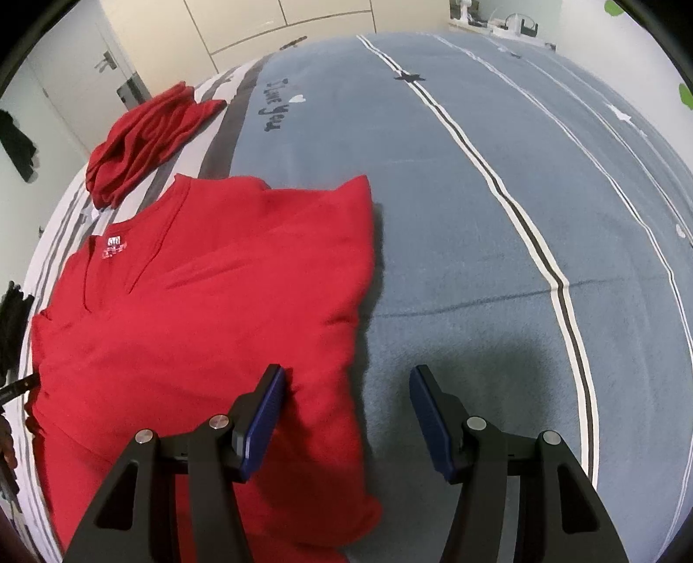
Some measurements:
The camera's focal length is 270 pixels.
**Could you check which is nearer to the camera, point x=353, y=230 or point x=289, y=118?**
point x=353, y=230

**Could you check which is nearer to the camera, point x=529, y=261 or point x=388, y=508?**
point x=388, y=508

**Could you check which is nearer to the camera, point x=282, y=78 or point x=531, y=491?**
point x=531, y=491

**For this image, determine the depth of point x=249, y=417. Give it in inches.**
approx. 2.9 inches

